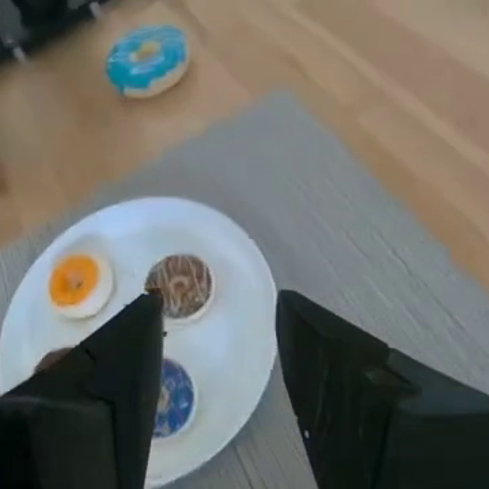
If the left half of the photo were blacked out, could you still see the blue-iced donut?

No.

If the arm jogs its gripper a bit to the right in the camera image, does that move it toward or away from the blue-iced donut?

Away from.

